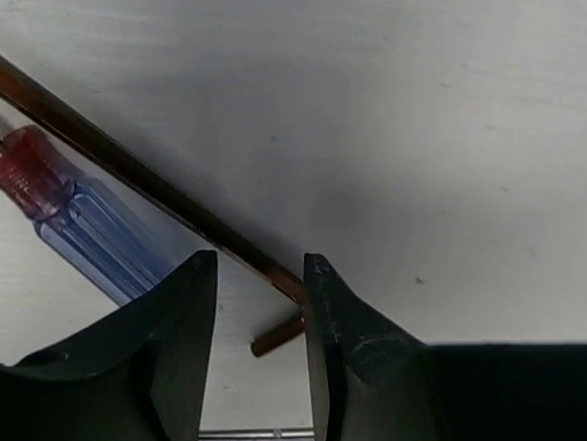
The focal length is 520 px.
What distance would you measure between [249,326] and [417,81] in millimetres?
101

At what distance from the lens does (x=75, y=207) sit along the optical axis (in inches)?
5.05

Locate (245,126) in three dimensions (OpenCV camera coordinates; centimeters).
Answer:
(-1.2, -2.3, 12.6)

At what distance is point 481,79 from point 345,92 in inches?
1.28

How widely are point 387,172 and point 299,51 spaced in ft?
0.141

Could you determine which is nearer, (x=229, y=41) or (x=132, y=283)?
(x=229, y=41)

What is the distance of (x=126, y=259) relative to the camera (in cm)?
14.1

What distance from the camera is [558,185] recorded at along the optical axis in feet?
0.492

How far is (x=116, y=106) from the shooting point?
0.390 ft

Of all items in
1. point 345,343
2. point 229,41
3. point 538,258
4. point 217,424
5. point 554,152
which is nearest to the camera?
point 345,343

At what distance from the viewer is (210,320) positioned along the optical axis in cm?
12.7

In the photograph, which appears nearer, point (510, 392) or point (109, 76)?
point (510, 392)

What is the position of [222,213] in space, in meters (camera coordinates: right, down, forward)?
(-0.020, -0.002, 0.145)

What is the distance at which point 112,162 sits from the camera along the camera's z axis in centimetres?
12.6

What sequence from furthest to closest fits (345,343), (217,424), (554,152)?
(217,424)
(554,152)
(345,343)

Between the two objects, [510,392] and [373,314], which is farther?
[373,314]

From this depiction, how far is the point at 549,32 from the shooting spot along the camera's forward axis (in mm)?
118

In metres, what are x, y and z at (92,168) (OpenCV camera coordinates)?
(-0.051, -0.013, 0.130)

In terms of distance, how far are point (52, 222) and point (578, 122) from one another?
0.136 metres

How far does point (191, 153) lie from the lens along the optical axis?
0.426 ft

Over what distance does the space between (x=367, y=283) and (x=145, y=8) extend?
108mm

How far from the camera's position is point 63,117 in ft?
0.384

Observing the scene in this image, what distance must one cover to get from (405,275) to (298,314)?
39mm
